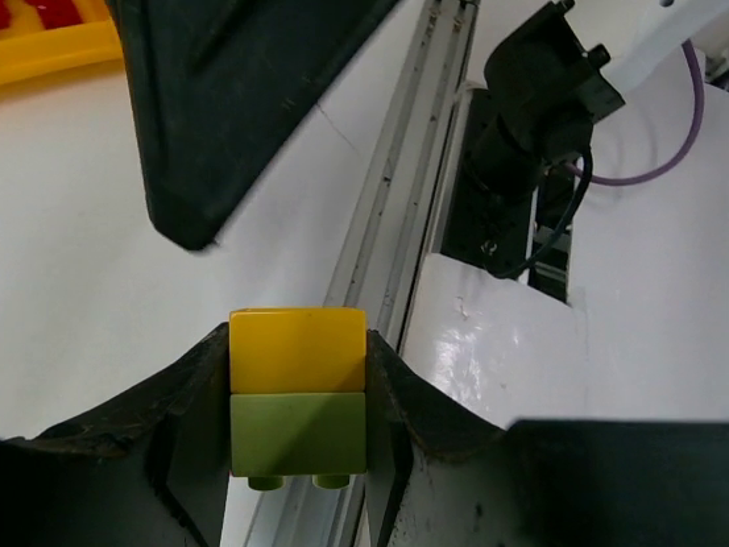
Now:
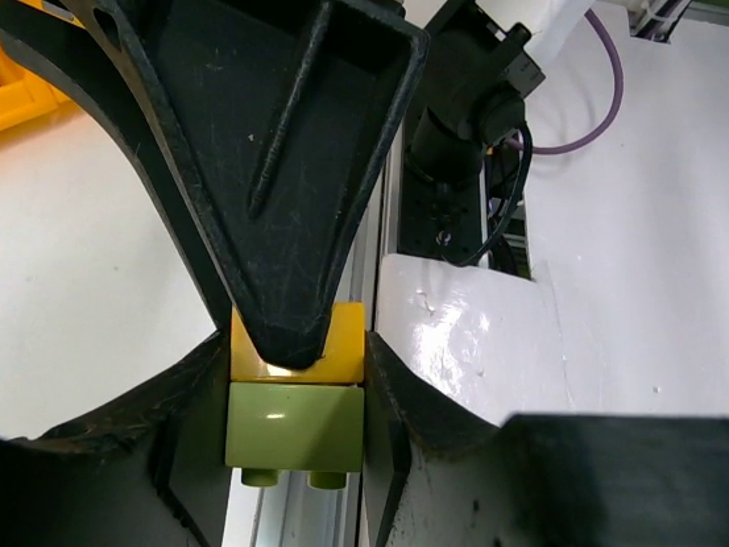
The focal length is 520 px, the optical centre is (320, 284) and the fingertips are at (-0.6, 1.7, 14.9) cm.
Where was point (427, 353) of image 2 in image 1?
[454, 357]
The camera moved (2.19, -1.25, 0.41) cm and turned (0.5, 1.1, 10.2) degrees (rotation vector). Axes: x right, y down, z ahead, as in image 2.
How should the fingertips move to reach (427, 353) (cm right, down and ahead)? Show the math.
In image 1: (454, 357)
Lens distortion: small
Without the rotation = (454, 357) rotated by (-0.5, -1.1, -10.2) degrees = (455, 337)
Disparity in x = 455 - 427 = 28 px
Pixels from centre = 455 - 320 = 135 px
Depth = (focal length * move right - pixels from centre * move ahead) / disparity = (520 * 2.19 - 135 * 0.41) / 28 = (1138.8 - 55.35) / 28 = 1083.45 / 28 = 38.7 cm
Right of the camera = (x - centre x) * depth / focal length = (427 - 320) * 38.7 / 520 = 8.0 cm
Down from the camera = (y - centre y) * depth / focal length = (353 - 284) * 38.7 / 520 = 5.1 cm
From the fingertips = (right, down, depth) - fingertips = (8.0, 5.1, 38.7) - (-0.6, 1.7, 14.9) = (8.6, 3.4, 23.8) cm
If I closed now, would that point be between the fingertips? no
